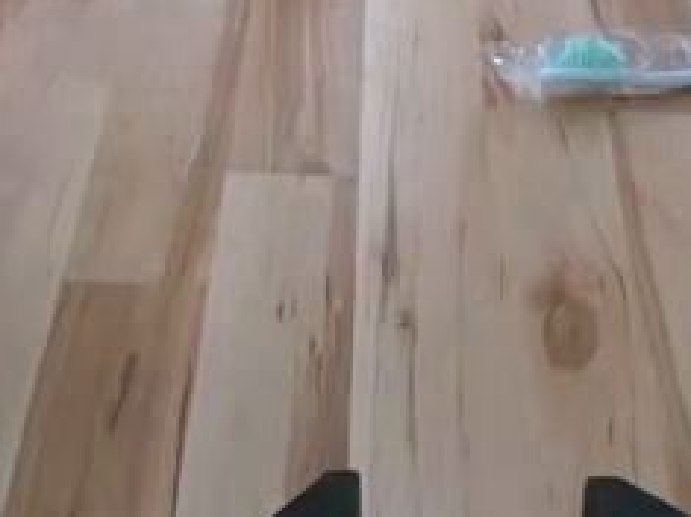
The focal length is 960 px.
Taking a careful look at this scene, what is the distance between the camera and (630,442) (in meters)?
0.260

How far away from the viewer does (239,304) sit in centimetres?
28.6

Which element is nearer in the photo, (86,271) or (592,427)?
(592,427)

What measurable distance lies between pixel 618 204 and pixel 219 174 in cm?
13.3

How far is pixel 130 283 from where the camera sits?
0.290m

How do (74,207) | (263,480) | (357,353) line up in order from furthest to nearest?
(74,207), (357,353), (263,480)

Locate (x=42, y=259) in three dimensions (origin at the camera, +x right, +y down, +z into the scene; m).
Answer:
(-0.092, 0.001, 0.295)

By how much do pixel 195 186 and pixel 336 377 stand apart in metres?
0.087

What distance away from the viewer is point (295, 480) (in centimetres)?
24.9

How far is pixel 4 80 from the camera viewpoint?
347 millimetres

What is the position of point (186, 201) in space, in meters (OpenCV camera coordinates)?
(-0.051, -0.018, 0.313)

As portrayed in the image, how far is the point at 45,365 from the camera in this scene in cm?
26.9

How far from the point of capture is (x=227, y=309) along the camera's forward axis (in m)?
0.285

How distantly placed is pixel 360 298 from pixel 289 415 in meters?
0.047

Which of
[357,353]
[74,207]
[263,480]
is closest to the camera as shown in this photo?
[263,480]

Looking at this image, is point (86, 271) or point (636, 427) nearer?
point (636, 427)

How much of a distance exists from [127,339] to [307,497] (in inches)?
7.44

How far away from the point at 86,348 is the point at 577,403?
0.141 meters

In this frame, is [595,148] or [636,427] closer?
[636,427]

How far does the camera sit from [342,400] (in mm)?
266

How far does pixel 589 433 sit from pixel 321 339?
81 millimetres

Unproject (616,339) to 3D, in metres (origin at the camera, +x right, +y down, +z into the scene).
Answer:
(0.082, 0.025, 0.283)

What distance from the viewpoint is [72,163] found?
32.3 centimetres
